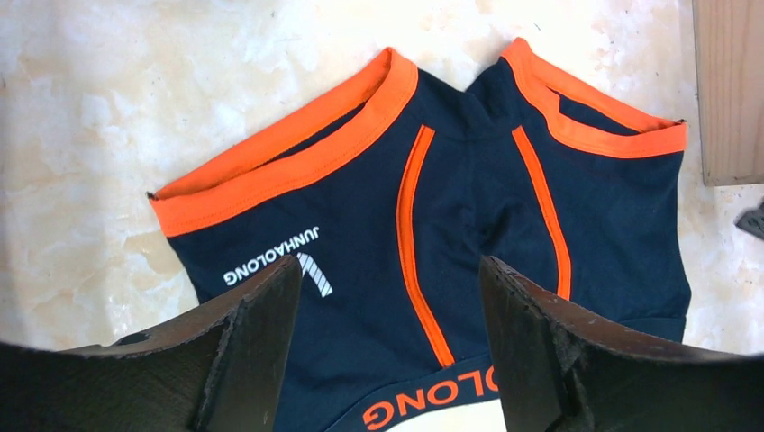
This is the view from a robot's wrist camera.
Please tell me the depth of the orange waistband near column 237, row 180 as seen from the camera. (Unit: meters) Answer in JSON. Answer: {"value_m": 0.213}
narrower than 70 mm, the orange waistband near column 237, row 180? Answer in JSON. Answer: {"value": true}
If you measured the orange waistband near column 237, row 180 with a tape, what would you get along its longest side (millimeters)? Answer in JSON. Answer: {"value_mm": 165}
